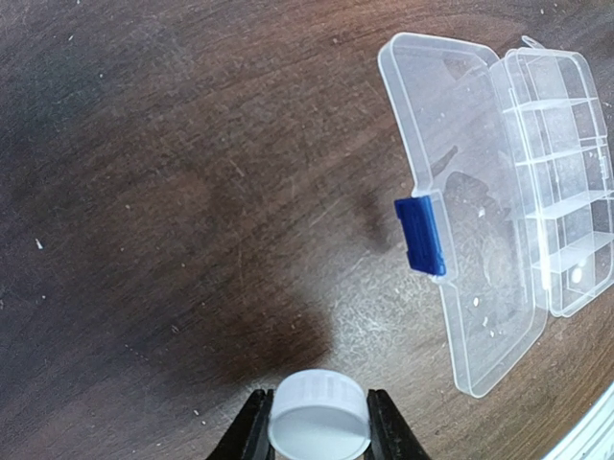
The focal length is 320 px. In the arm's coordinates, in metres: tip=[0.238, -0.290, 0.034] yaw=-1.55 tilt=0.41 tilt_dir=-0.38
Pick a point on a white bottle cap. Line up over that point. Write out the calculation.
White bottle cap: pixel (318, 422)
Going straight down, the gripper lands at: (319, 406)
Gap right in the image ~ -0.003 m
Gap up in the image ~ 0.007 m, ignoring height (the point only appears below the landing spot because of the viewpoint)
Image right, in the arm's axes = (cos(yaw), sin(yaw)) = (cos(-1.55), sin(-1.55)) = (0.021, -1.000)
Image up, in the arm's axes = (-sin(yaw), cos(yaw)) = (1.000, 0.021)
Move = gap right * image right + gap up * image up = -0.003 * (0.021, -1.000) + 0.007 * (1.000, 0.021) = (0.007, 0.003) m
Target = tip + move = (0.238, -0.290) + (0.007, 0.003) = (0.245, -0.287) m
Distance to move = sqrt(0.007**2 + 0.003**2) = 0.008 m
Lined up before moving (within 0.02 m)? 0.008 < 0.02, so yes
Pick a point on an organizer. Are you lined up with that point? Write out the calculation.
Organizer: pixel (506, 216)
Going straight down, the gripper lands at: (319, 406)
Gap right in the image ~ 0.089 m
Gap up in the image ~ 0.062 m
Image right, in the arm's axes = (cos(yaw), sin(yaw)) = (cos(-1.55), sin(-1.55)) = (0.021, -1.000)
Image up, in the arm's axes = (-sin(yaw), cos(yaw)) = (1.000, 0.021)
Move = gap right * image right + gap up * image up = 0.089 * (0.021, -1.000) + 0.062 * (1.000, 0.021) = (0.064, -0.088) m
Target = tip + move = (0.238, -0.290) + (0.064, -0.088) = (0.302, -0.378) m
Distance to move = sqrt(0.064**2 + (-0.088)**2) = 0.109 m
Lined up (within 0.02 m)? 0.109 >= 0.02, so no
